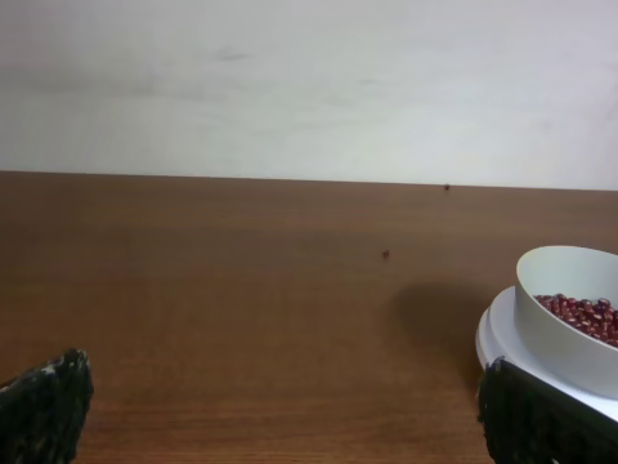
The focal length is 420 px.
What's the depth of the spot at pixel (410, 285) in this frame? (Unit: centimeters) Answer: From the lens, the spot at pixel (410, 285) is about 41.5 centimeters away.
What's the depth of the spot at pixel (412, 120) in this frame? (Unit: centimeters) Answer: From the lens, the spot at pixel (412, 120) is about 60.0 centimeters away.
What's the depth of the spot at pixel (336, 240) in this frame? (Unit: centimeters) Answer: From the lens, the spot at pixel (336, 240) is about 48.0 centimeters away.
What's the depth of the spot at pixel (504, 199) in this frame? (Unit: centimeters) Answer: From the lens, the spot at pixel (504, 199) is about 61.8 centimeters away.
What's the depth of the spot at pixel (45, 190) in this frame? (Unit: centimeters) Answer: From the lens, the spot at pixel (45, 190) is about 54.0 centimeters away.
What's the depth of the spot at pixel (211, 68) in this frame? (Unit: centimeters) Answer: From the lens, the spot at pixel (211, 68) is about 54.7 centimeters away.
